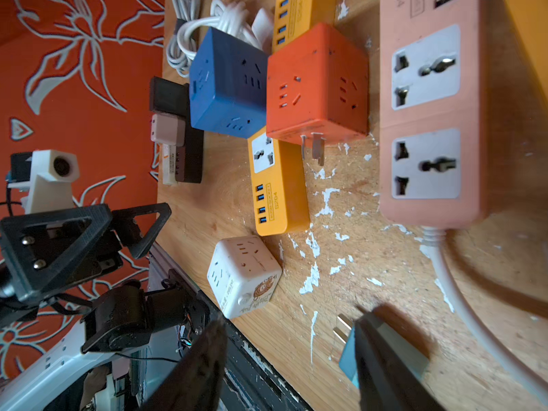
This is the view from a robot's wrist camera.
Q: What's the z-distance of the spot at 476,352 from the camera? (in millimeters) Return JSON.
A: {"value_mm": 127}
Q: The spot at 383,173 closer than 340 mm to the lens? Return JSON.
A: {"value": true}
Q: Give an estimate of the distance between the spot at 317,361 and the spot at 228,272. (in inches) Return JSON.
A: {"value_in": 4.6}
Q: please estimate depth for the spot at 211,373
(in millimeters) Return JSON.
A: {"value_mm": 77}
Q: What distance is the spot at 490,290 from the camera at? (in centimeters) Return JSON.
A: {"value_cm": 12.2}
